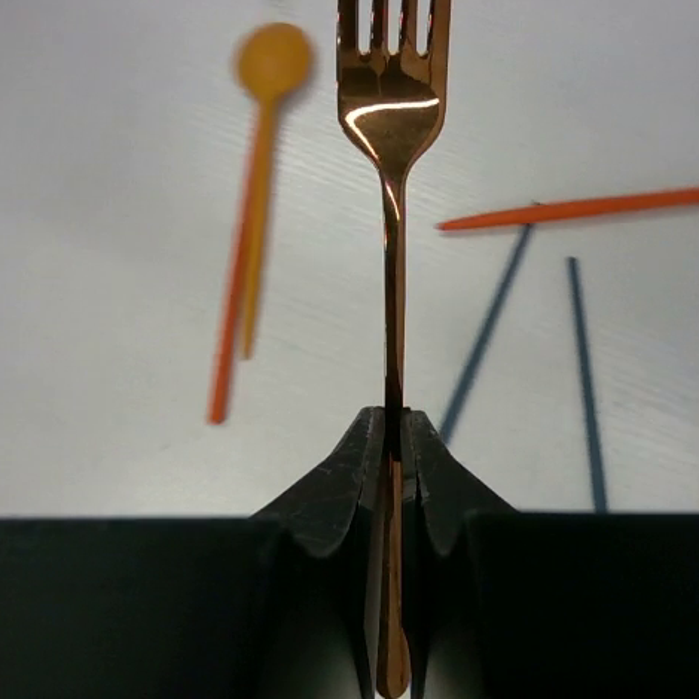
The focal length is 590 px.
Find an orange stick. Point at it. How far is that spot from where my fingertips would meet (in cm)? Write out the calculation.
Where the fingertips would meet: at (392, 421), depth ≈ 14.9 cm
Orange stick: at (240, 238), depth ≈ 30.3 cm
Forward = object depth − fingertip depth = 30.3 − 14.9 = 15.4 cm
Right of the fingertips ≈ -7.9 cm
Down from the fingertips ≈ -7.3 cm
Total distance = √(forward² + right² + down²) = √(15.4² + (-7.9)² + (-7.3)²) = 18.8 cm
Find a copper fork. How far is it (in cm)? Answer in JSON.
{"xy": [391, 92], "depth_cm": 12.1}
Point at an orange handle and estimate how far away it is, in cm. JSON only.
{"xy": [692, 197], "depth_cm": 27.3}
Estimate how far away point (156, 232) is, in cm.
31.1
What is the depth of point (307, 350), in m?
0.299
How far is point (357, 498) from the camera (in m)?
0.087
